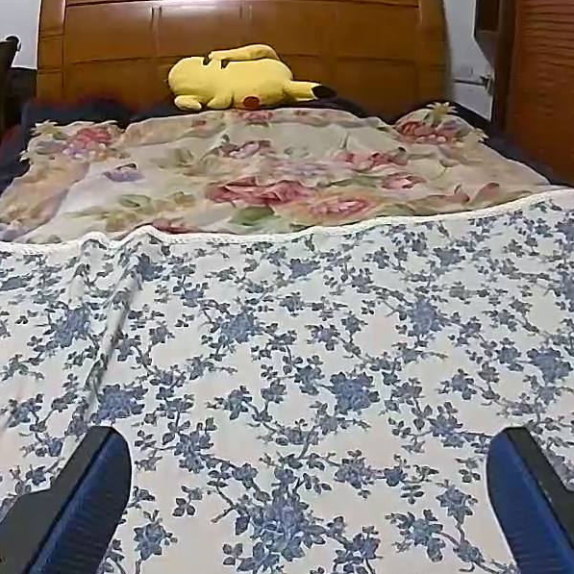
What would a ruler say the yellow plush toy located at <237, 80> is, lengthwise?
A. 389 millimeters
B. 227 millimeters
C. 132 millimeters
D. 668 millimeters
A. 389 millimeters

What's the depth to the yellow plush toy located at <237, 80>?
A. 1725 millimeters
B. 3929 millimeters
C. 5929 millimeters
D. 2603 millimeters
A. 1725 millimeters

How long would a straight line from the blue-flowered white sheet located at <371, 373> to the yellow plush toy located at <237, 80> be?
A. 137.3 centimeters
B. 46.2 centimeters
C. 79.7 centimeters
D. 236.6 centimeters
A. 137.3 centimeters

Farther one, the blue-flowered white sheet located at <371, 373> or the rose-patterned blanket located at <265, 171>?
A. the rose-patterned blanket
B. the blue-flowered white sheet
A. the rose-patterned blanket

